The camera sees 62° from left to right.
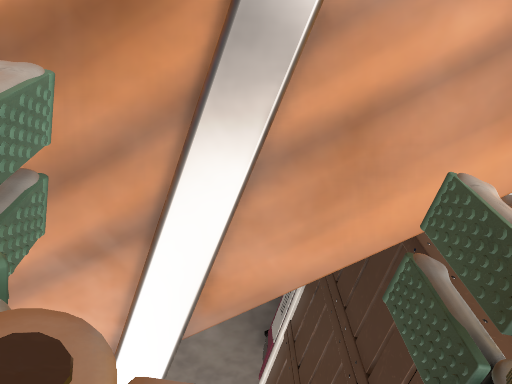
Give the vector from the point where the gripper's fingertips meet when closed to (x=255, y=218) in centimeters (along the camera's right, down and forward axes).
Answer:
(0.3, 0.8, 5.3)

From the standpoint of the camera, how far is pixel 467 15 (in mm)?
147

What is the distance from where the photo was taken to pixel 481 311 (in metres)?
0.487

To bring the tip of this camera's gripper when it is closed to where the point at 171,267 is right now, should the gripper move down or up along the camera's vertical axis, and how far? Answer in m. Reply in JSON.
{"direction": "down", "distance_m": 0.029}

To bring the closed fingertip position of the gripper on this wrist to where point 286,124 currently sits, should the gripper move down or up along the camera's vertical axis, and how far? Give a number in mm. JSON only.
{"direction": "up", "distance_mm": 29}

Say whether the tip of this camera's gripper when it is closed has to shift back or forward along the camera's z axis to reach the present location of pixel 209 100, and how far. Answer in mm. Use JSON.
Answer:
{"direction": "forward", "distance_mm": 20}

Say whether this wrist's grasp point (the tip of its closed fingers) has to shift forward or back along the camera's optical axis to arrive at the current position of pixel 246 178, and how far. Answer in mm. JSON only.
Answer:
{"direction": "forward", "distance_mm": 35}

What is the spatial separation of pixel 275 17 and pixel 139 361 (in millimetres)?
168

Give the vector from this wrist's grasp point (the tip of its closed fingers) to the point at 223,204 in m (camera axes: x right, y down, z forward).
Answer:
(-0.009, 0.002, 0.040)

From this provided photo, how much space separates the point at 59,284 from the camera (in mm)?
195

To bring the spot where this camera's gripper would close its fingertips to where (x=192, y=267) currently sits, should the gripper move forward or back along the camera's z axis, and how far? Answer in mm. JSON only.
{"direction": "forward", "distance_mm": 54}

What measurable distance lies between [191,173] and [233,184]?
17 mm

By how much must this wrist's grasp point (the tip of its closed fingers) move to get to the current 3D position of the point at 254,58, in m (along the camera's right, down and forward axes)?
(0.003, -0.048, 0.014)

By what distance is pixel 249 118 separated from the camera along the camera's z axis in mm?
153

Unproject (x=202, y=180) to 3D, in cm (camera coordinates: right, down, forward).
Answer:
(-2.0, -0.4, 16.4)

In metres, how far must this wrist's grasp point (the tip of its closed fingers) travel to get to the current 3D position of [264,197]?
0.049

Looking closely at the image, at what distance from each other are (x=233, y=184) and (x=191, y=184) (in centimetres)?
1.6

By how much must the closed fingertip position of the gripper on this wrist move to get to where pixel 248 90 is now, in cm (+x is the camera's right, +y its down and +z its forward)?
(0.1, -3.8, 1.9)

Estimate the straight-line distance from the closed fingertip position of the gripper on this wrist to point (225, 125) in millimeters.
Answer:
37

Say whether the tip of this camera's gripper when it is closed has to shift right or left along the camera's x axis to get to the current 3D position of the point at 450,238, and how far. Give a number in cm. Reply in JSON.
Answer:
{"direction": "right", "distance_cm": 5.8}
